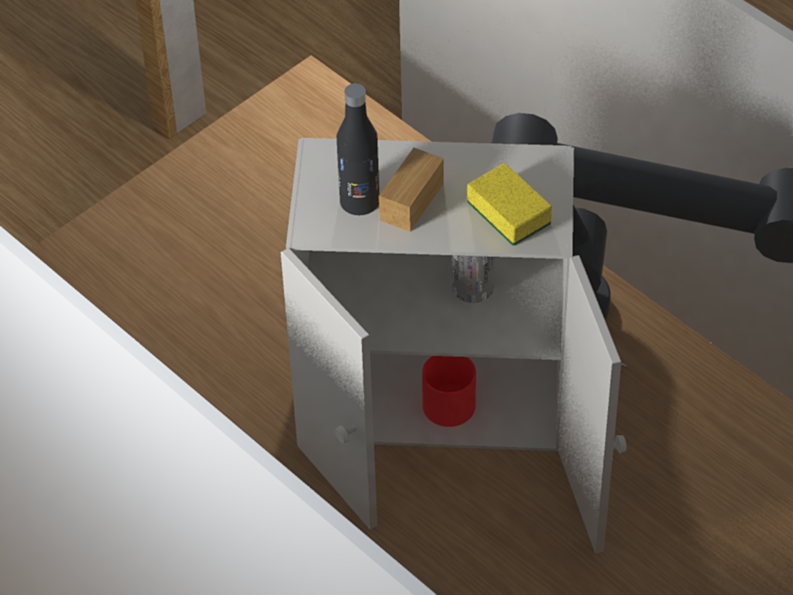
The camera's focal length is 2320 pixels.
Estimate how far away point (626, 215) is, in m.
4.323
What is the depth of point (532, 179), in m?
3.481
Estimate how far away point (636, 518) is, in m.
3.669
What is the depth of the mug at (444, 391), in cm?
376.5
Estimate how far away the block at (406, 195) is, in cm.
350.8
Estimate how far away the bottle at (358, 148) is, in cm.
336.4
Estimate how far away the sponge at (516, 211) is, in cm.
349.5
